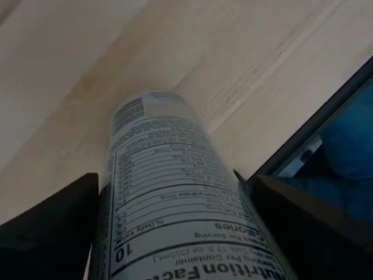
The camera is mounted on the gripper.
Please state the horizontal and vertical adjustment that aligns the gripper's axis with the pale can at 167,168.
left: 6 mm, then up: 14 mm
